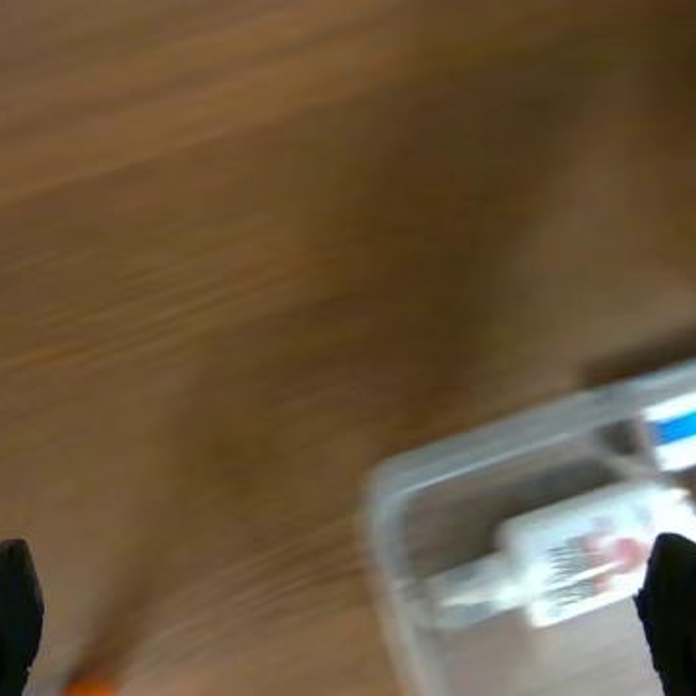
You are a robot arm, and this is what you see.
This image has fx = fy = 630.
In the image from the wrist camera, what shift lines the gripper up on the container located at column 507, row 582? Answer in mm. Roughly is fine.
86 mm to the right; 191 mm down

